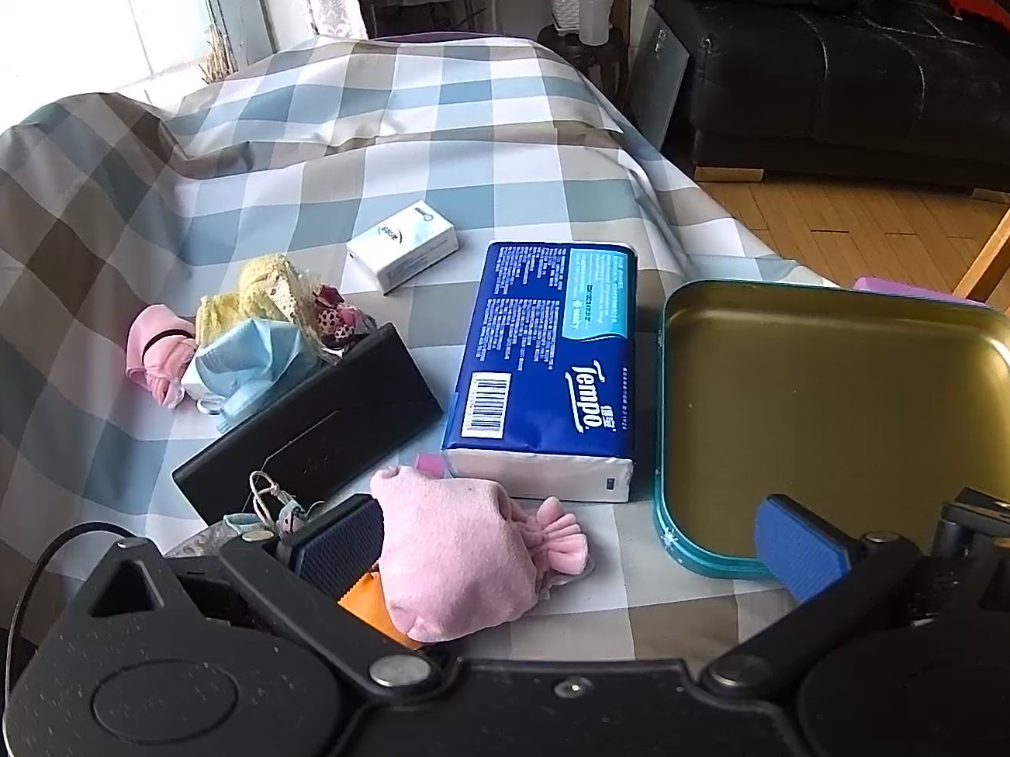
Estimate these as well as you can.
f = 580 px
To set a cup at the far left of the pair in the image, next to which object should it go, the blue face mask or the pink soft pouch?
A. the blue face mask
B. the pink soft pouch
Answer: A. the blue face mask
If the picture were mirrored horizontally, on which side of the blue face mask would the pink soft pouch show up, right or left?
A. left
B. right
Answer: A. left
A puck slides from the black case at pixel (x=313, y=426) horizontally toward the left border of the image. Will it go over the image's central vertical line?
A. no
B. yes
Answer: A. no
